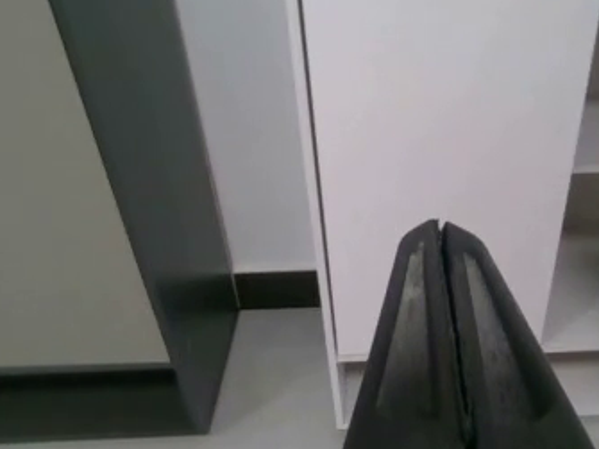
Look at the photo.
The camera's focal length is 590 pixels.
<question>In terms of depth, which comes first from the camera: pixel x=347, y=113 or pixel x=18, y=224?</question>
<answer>pixel x=347, y=113</answer>
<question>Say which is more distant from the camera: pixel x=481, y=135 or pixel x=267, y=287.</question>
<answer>pixel x=267, y=287</answer>
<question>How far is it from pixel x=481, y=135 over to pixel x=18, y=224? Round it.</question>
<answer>about 45 cm</answer>
